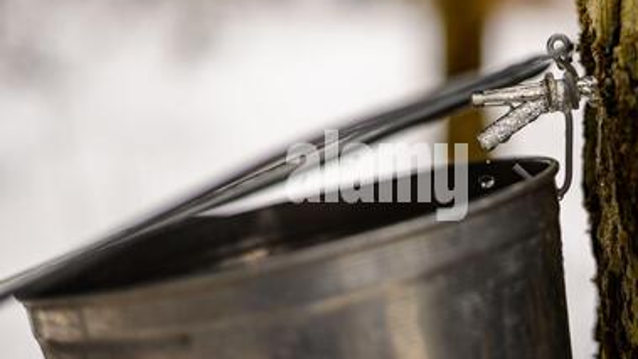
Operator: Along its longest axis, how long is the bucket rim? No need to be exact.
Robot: 26 cm
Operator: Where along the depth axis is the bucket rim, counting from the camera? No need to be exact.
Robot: 69 cm
